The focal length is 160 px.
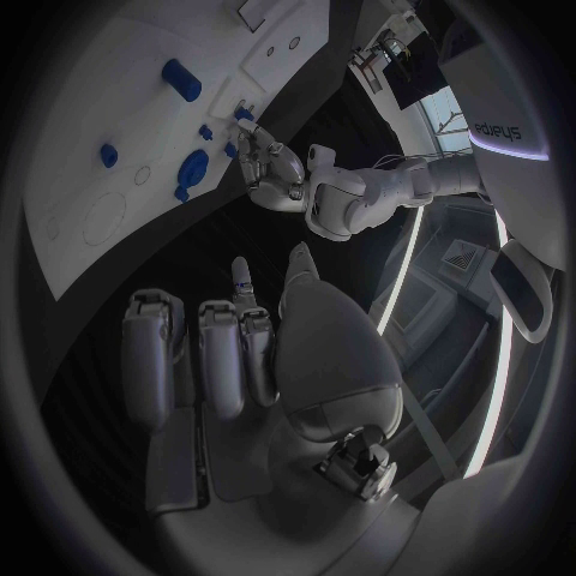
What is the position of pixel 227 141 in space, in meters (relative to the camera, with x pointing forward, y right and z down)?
(0.236, -0.102, -0.212)

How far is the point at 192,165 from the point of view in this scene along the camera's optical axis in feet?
0.608

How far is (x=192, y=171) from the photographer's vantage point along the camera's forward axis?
192mm

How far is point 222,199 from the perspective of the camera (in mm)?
472

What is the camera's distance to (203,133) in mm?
161

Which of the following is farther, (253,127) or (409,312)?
(409,312)

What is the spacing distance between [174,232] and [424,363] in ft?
9.256

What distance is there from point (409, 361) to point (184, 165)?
2854 millimetres

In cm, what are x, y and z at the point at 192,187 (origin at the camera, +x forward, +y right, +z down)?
(25.5, -17.2, -15.1)

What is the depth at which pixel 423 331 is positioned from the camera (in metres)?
1.903

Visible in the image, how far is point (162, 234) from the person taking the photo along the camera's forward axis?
26.6 cm

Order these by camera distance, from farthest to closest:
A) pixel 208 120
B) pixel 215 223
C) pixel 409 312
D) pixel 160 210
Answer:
pixel 409 312, pixel 215 223, pixel 160 210, pixel 208 120

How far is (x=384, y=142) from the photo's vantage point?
1.141 metres

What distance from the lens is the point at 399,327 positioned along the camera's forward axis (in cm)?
221.8

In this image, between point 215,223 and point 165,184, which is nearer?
point 165,184

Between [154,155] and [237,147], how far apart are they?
193mm

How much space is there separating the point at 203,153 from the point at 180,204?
10.8 centimetres

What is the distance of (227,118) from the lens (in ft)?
0.574

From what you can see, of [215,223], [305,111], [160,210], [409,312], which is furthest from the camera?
[409,312]

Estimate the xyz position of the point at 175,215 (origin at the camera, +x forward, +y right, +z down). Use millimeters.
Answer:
(270, -217, -116)

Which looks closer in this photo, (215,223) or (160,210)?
(160,210)

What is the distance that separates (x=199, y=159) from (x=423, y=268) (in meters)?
3.308

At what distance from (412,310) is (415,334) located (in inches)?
13.21
